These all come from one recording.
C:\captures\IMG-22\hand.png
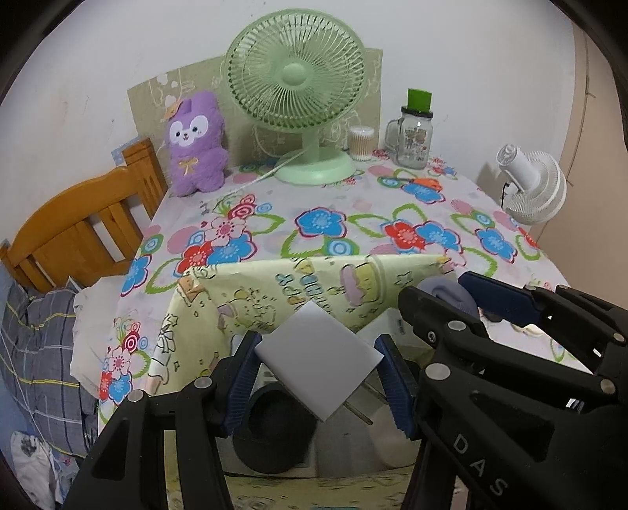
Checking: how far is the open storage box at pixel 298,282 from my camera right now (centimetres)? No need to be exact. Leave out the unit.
17
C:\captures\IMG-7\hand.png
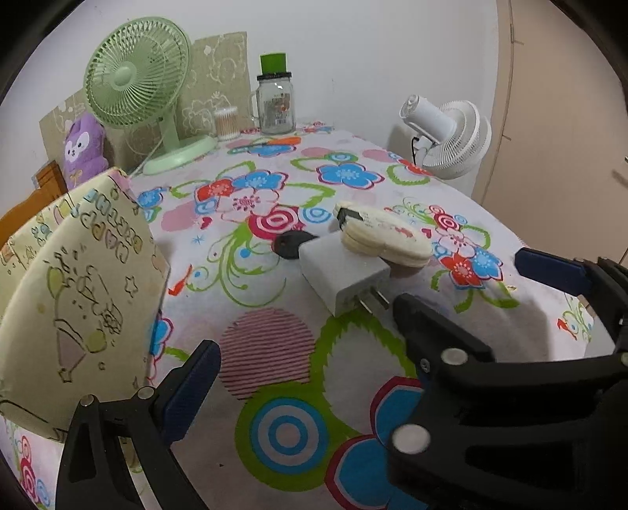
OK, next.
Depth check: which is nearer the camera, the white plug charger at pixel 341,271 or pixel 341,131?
white plug charger at pixel 341,271
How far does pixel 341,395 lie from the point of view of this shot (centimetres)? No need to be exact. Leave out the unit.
11
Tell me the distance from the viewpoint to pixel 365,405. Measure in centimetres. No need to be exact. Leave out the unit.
11
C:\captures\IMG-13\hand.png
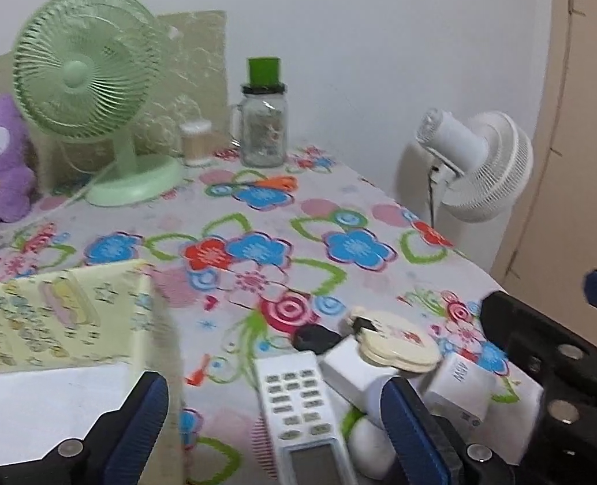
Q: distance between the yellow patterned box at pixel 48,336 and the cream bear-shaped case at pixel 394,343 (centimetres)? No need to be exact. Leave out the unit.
26
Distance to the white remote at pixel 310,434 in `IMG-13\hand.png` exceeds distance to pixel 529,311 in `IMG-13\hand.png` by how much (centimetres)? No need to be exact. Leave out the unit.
10
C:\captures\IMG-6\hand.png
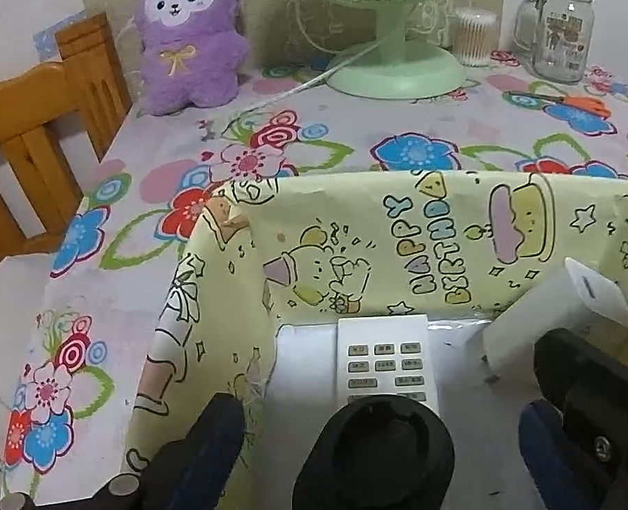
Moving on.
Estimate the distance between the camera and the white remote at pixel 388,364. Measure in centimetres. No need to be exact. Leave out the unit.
18
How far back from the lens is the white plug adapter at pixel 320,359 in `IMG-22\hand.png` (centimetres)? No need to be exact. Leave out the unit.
10
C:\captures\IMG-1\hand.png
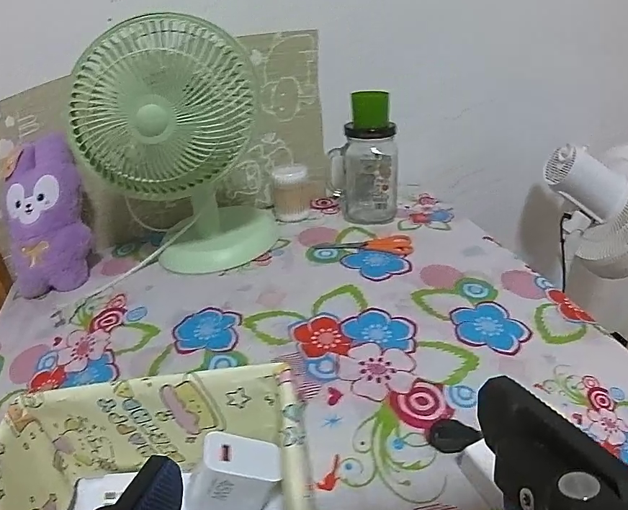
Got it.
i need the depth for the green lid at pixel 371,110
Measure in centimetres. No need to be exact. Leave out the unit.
57
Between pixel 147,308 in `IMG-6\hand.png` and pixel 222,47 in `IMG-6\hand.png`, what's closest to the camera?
pixel 147,308 in `IMG-6\hand.png`
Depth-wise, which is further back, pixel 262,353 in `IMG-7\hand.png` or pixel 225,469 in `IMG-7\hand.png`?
pixel 262,353 in `IMG-7\hand.png`
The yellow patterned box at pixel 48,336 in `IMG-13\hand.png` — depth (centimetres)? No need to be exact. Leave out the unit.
21
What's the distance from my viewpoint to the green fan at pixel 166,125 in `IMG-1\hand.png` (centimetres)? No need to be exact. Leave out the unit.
42
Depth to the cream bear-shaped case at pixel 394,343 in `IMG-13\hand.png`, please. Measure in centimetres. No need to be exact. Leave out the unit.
24
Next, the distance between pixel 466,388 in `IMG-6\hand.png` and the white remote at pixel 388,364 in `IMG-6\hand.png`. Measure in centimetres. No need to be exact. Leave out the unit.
4
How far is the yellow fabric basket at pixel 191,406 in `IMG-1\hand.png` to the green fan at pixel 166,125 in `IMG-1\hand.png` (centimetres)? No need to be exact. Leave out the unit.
29
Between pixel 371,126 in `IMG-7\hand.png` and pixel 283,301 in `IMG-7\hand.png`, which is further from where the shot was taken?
pixel 371,126 in `IMG-7\hand.png`
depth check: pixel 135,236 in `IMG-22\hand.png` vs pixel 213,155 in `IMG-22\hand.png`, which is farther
pixel 135,236 in `IMG-22\hand.png`
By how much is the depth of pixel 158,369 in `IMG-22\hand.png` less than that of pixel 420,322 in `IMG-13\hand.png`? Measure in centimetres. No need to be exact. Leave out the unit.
19
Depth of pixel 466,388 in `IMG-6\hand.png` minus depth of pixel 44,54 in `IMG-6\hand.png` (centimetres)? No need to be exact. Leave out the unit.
-29
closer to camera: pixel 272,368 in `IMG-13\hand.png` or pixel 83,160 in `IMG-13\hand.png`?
pixel 272,368 in `IMG-13\hand.png`
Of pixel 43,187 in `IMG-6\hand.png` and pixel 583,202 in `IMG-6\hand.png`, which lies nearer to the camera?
pixel 583,202 in `IMG-6\hand.png`
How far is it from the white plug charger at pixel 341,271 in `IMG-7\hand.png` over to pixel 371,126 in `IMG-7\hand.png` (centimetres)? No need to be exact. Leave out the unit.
72
